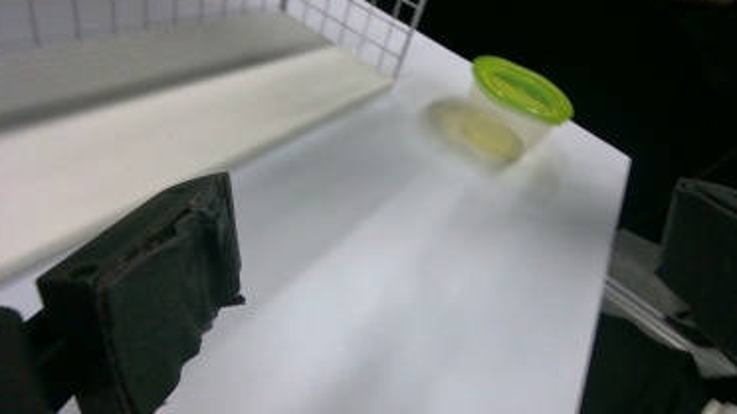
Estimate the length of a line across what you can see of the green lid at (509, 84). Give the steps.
Physical span ≈ 10.1 cm
Edge pixels: (472, 68), (572, 112)
Apparent span = √((572 − 472)² + (112 − 68)²) = 109 px
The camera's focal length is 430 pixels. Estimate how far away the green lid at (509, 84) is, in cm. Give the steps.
Depth = focal length × physical span ÷ apparent span = 430 × 10.1 ÷ 109 = 39.8 cm
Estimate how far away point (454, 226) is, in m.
0.319
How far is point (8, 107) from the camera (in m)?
0.240
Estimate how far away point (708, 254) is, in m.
0.077
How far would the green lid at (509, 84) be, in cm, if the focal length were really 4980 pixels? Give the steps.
Depth = focal length × physical span ÷ apparent span = 4980 × 10.1 ÷ 109 = 461.4 cm
